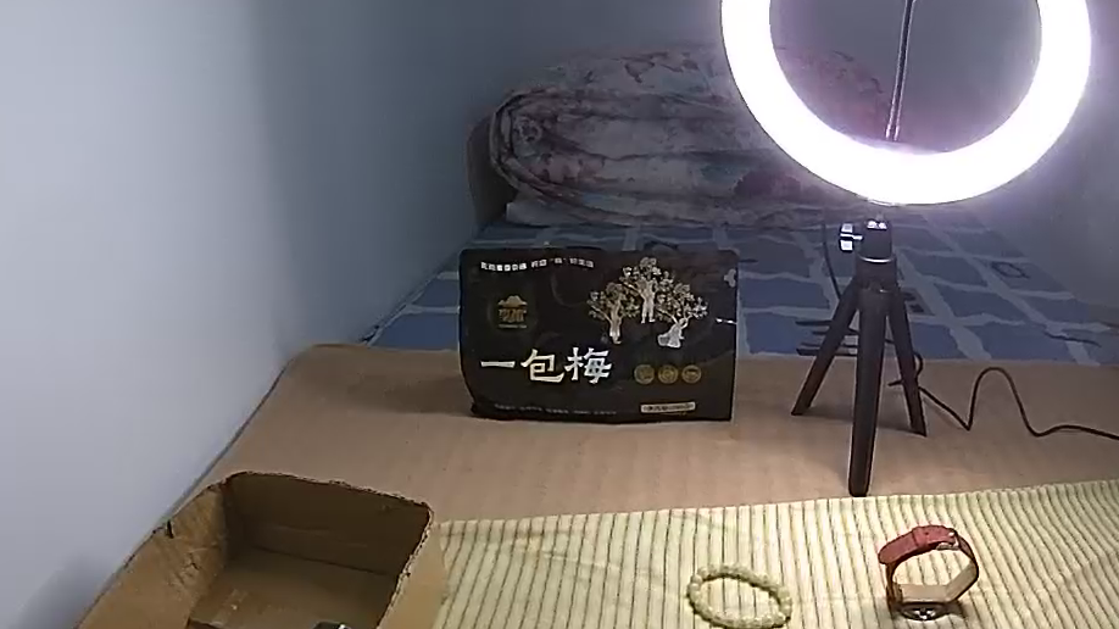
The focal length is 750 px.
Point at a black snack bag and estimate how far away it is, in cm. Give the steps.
Position in the image: (561, 329)
Edge pixels: (460, 334), (735, 334)
Apparent size = 735 - 460 = 275 px
Actual size ≈ 23.2 cm
Distance = focal length · actual size / apparent size = 750 · 23.2 / 275 = 63.3 cm
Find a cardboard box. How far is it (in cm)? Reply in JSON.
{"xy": [256, 561], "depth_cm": 44.2}
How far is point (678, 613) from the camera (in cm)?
43.8
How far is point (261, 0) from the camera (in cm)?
56.7
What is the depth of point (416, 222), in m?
1.031
